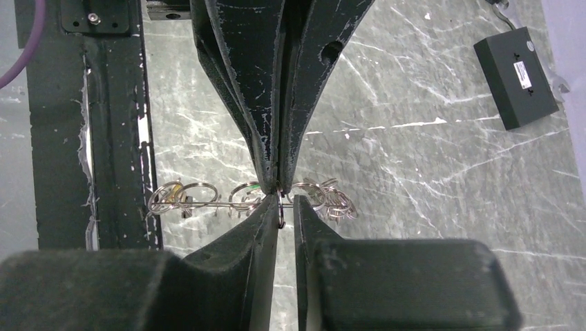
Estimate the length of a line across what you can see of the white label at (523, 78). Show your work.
Actual size ~ 4.6 cm
Edge pixels: (517, 62), (527, 87)
Apparent size = sqrt((527 - 517)**2 + (87 - 62)**2) = 27 px
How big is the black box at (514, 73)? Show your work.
Actual size ~ 15.6 cm
Edge pixels: (499, 34), (533, 121)
Apparent size = sqrt((533 - 499)**2 + (121 - 34)**2) = 93 px
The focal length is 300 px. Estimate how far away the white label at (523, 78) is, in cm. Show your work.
Distance = focal length * actual size / apparent size = 300 * 4.6 / 27 = 51.1 cm
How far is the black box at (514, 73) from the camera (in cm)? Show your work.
Distance = focal length * actual size / apparent size = 300 * 15.6 / 93 = 50.3 cm
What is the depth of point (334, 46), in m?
0.097
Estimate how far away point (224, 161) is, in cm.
38.1
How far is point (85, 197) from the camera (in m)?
0.332
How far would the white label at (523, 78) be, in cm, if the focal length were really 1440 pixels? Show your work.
Distance = focal length * actual size / apparent size = 1440 * 4.6 / 27 = 245.3 cm
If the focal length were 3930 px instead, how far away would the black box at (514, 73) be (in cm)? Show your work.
Distance = focal length * actual size / apparent size = 3930 * 15.6 / 93 = 659.2 cm
